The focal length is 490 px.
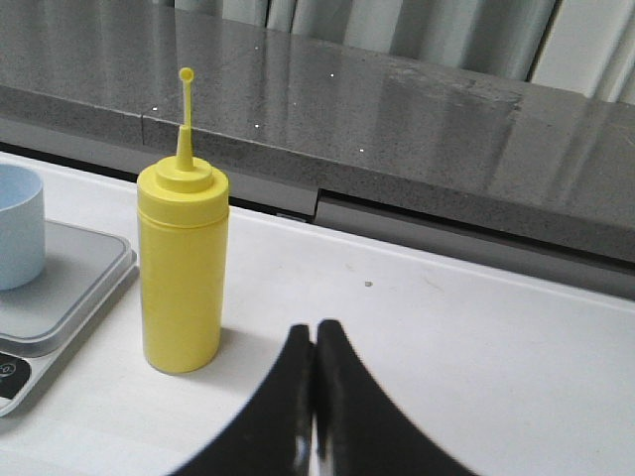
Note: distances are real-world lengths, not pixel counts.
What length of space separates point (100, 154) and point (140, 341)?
31.4 centimetres

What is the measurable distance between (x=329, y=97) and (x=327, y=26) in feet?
1.443

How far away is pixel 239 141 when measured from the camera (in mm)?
573

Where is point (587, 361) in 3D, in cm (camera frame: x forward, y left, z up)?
(48.5, -26.8, -13.3)

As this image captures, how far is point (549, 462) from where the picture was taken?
382 millimetres

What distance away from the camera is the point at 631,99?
1.039 meters

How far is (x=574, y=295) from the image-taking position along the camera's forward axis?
579mm

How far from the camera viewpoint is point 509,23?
1.033 metres

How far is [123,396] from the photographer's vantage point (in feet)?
1.219

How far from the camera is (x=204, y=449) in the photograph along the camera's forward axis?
68 mm

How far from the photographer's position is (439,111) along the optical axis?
2.591 feet

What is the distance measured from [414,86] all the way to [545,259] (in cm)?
42.9

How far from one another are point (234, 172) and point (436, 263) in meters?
0.272

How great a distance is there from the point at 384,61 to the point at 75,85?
0.612 m

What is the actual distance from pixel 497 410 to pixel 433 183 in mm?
246

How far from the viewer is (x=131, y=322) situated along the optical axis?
0.433m

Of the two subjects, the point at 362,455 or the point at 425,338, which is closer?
the point at 362,455

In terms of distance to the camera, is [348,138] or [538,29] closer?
[348,138]

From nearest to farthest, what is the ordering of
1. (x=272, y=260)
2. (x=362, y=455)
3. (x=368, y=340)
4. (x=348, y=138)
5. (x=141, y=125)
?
(x=362, y=455) → (x=368, y=340) → (x=272, y=260) → (x=141, y=125) → (x=348, y=138)

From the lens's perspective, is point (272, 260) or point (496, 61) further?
point (496, 61)

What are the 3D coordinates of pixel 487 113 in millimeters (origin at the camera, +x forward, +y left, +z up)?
(822, -289, 189)

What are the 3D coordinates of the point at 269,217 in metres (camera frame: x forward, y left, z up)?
(0.616, 0.057, 0.011)

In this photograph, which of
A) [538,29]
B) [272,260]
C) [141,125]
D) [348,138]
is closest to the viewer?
[272,260]
